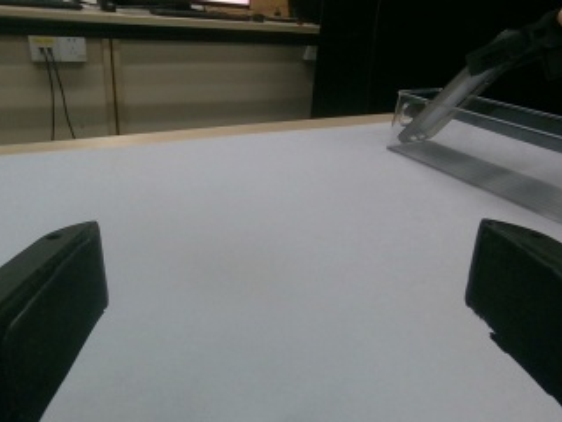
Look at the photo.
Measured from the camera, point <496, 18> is 43.6 inches away.
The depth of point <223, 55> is 62.7 inches.
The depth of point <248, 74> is 67.1 inches.
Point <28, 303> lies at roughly 2.3 inches from the camera.
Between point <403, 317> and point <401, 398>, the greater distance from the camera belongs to point <403, 317>.
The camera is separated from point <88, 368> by 6.7 inches.
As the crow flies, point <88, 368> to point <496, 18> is 51.6 inches.
